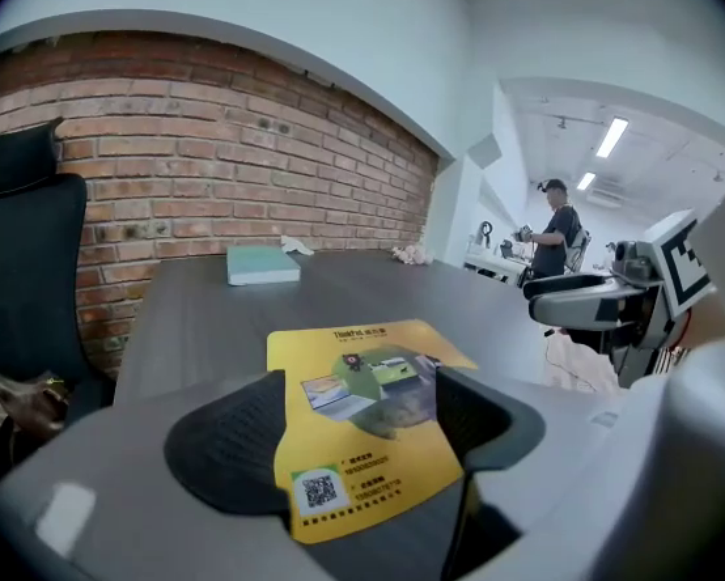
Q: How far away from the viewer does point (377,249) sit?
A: I'd estimate 104.3 cm.
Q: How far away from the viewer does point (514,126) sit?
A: I'd estimate 200.5 cm.
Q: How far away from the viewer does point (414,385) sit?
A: I'd estimate 22.9 cm.
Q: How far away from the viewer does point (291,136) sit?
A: I'd estimate 54.1 cm.
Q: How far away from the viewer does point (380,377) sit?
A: I'd estimate 23.5 cm.
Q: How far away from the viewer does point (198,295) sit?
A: I'd estimate 32.8 cm.
